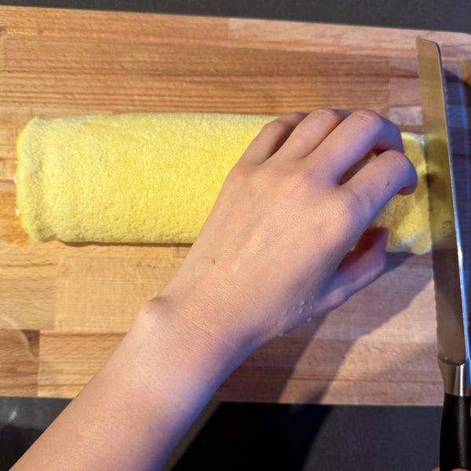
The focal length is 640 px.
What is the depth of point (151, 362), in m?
0.326
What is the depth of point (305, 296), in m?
0.350
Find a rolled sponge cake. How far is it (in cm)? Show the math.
Pixel: (155, 179)
Opposite edges: (16, 173), (425, 191)
Span in pixels = sqrt((425 - 16)^2 + (191 - 173)^2) = 409 px
Physical span: about 24.5 cm
Depth = focal length * physical span / span in pixels = 640 * 24.5 / 409 = 38.3 cm
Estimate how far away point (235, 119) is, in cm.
40.0
